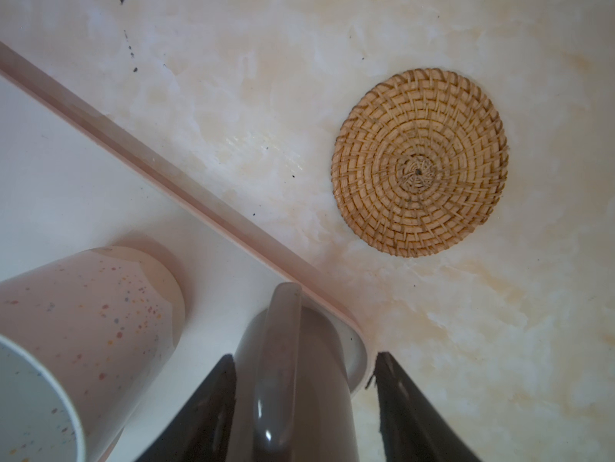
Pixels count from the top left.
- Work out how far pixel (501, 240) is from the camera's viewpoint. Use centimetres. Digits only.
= 17.6
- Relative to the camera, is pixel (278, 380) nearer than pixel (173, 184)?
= Yes
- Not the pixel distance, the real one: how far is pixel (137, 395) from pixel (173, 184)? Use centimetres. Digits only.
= 11.5
